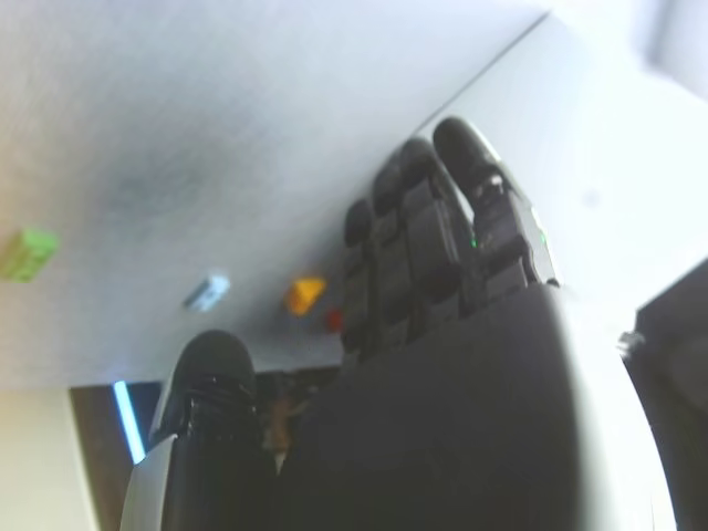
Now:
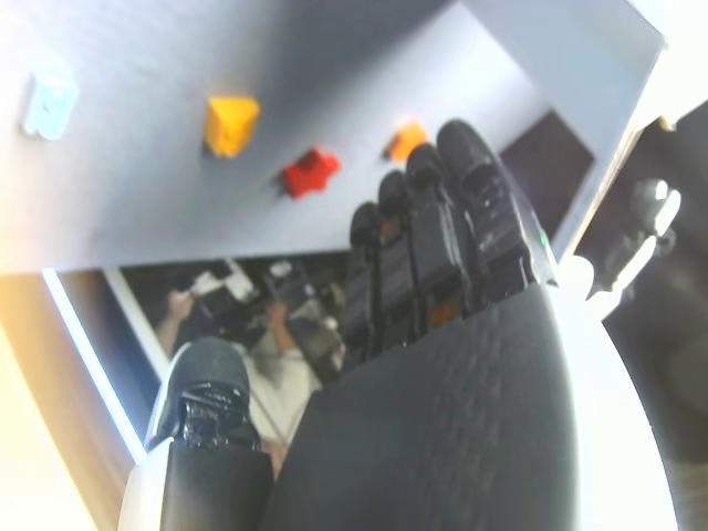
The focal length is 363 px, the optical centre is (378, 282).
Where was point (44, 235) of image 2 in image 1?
[164, 360]
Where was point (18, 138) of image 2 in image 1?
[183, 309]
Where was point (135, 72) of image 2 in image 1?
[261, 274]
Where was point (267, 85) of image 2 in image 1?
[331, 272]
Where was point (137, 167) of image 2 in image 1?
[239, 319]
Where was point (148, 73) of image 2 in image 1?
[267, 273]
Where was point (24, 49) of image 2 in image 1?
[211, 269]
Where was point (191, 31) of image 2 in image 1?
[298, 254]
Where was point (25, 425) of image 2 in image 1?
[81, 511]
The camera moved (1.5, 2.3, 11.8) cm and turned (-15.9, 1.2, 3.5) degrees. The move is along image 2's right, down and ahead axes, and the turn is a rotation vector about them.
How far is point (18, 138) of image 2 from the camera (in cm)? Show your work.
In image 1: (183, 309)
Lens distortion: too large to triangulate
Depth by eye ≈ 18.6 cm
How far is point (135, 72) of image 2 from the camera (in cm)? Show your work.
In image 1: (261, 274)
Lens distortion: small
With the camera's turn undone = (261, 274) rotated by (15.9, -1.2, -3.5) degrees = (244, 177)
Shift in x = 244 - 135 = 109 px
Pixels from centre = 244 - 378 = -134 px
Depth = (focal length · move right - pixels from centre · move ahead) / shift = (363 · 1.5 - (-134) · 11.8) / 109 = (544.5 - (-1581.2)) / 109 = 2125.7 / 109 = 19.5 cm
